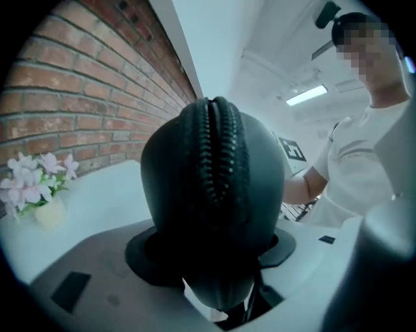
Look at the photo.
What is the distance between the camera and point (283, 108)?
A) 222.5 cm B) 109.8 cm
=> A
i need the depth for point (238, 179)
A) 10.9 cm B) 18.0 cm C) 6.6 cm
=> C
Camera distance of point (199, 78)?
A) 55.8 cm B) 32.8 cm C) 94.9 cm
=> A
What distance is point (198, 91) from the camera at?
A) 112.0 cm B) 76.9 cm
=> B
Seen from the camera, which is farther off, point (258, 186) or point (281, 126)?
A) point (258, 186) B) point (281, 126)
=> B
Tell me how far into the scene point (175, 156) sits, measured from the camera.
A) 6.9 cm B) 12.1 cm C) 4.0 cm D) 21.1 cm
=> A
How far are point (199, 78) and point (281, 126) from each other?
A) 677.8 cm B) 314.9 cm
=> B
